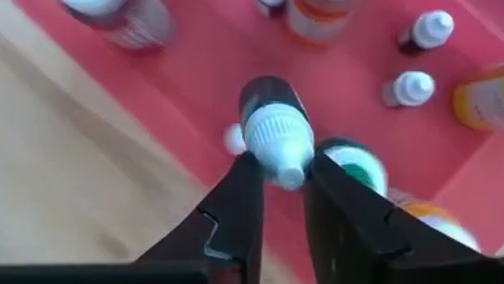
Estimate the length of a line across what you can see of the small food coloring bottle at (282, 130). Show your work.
True size ≈ 1.8 cm
Edges: (248, 148), (308, 117)
Size in pixels = √((308 - 248)² + (148 - 117)²) = 68 px
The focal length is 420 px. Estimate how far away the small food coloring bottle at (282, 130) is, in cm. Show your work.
Depth = focal length × true size / size in pixels = 420 × 1.8 / 68 = 11.1 cm
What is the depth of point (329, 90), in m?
0.254
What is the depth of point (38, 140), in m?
0.260
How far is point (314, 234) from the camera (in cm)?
9.8
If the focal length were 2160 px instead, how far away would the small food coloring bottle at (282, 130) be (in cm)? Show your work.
Depth = focal length × true size / size in pixels = 2160 × 1.8 / 68 = 57.2 cm
